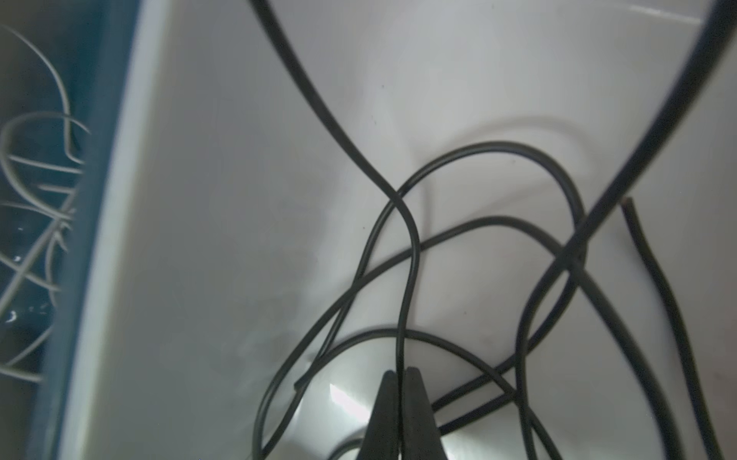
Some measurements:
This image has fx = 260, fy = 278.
**Question:** Has point (x=557, y=50) got more than 7 centimetres of space between it and the camera? Yes or no?
**Answer:** Yes

**Question:** Has point (x=600, y=100) got more than 20 centimetres of space between it and the camera? Yes or no?
**Answer:** No

**Question:** Has point (x=636, y=60) got more than 20 centimetres of space between it and the camera? Yes or no?
**Answer:** No

**Question:** Has point (x=305, y=401) got more than 20 centimetres of space between it and the camera? Yes or no?
**Answer:** No

**Question:** Has point (x=605, y=44) got more than 5 centimetres of space between it and the camera? Yes or no?
**Answer:** Yes

**Question:** Has point (x=668, y=22) got more than 4 centimetres of space between it and the camera? Yes or no?
**Answer:** Yes

